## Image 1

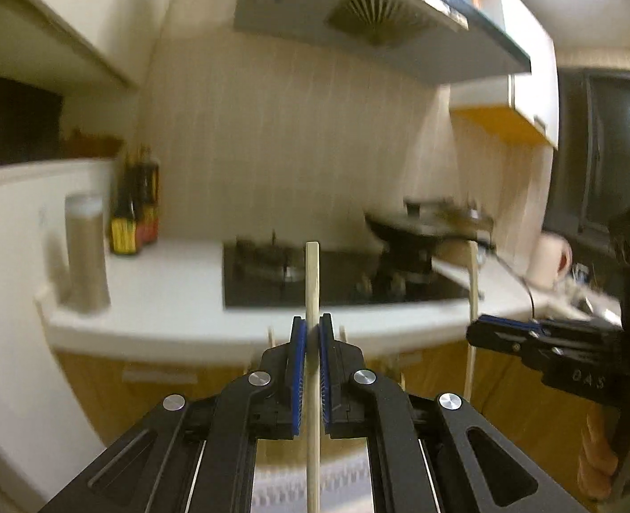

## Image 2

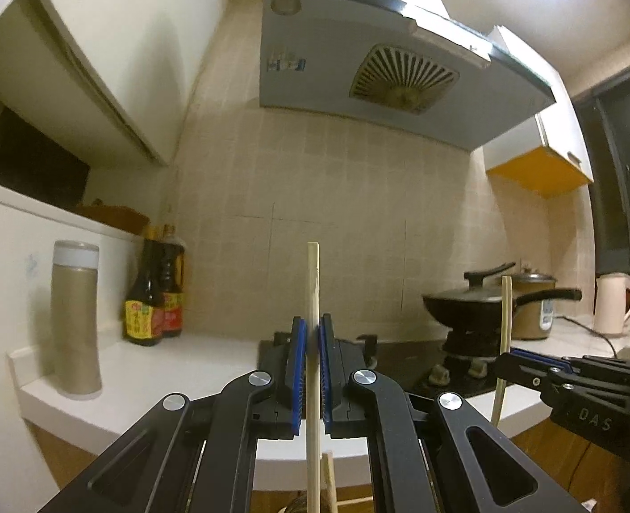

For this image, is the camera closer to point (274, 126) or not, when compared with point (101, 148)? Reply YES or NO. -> NO
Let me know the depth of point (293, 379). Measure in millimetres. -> Roughly 78 mm from the viewpoint.
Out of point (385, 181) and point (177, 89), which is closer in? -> The nearer one is point (177, 89).
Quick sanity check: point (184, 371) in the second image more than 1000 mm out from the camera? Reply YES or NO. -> NO
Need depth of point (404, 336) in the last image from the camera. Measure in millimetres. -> 863 mm.
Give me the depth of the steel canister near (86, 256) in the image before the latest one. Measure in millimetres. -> Maybe 313 mm.
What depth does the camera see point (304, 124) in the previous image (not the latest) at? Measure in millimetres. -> Around 869 mm.
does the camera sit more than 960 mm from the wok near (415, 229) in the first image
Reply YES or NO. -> NO
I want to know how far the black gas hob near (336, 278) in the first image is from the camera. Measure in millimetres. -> It's 690 mm away.
